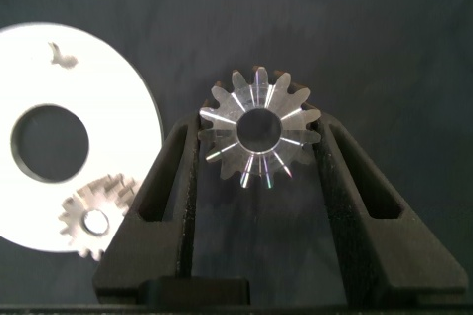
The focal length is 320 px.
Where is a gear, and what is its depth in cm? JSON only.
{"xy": [258, 101], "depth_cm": 10.9}
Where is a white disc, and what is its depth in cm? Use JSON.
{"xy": [5, 80], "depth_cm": 19.0}
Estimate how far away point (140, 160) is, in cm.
19.3
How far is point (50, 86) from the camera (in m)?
0.19
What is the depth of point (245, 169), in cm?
11.3
